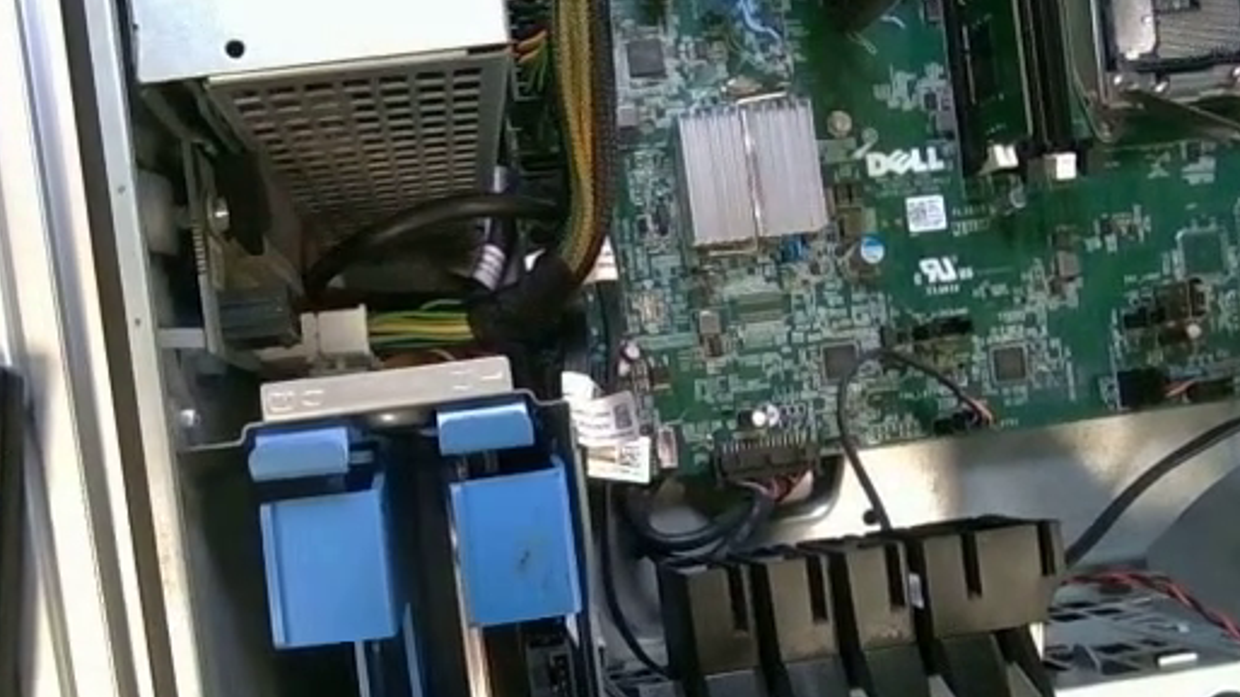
The motherboard seen at 951,116 and the silver heatsink seen at 751,182 sit about 0.077 meters from each other.
The image puts the motherboard at a depth of 0.317 meters.
The true width of the silver heatsink seen at 751,182 is 0.044 meters.
